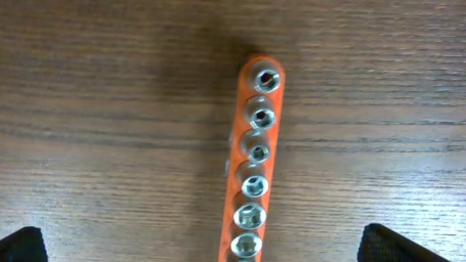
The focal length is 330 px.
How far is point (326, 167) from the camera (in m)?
0.139
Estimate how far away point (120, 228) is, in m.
0.149
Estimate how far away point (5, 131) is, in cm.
13.7
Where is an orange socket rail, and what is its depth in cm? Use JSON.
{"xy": [261, 77], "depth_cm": 11.2}
